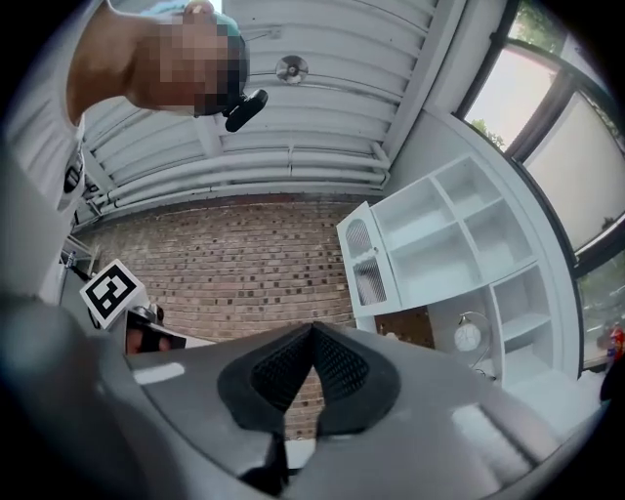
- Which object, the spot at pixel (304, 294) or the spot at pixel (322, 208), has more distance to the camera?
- the spot at pixel (322, 208)
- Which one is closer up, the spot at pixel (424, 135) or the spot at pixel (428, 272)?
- the spot at pixel (428, 272)
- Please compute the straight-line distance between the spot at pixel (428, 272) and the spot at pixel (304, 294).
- 85.6 cm
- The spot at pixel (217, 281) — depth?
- 102.9 cm
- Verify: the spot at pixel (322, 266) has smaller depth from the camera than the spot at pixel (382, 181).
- yes
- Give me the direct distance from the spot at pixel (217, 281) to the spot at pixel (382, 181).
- 187.2 cm
